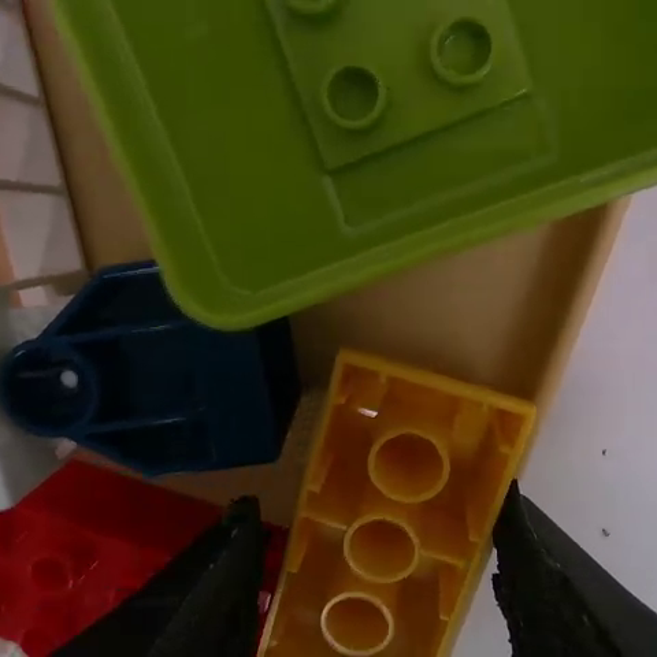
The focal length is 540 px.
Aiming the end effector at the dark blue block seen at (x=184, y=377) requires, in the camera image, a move up.
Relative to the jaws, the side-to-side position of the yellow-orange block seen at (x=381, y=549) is 0.1 cm right.
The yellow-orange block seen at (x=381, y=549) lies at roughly 9.2 cm from the camera.
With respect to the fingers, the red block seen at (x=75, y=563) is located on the left.
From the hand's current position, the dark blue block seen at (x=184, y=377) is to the left.
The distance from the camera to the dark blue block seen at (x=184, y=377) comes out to 8.1 cm.
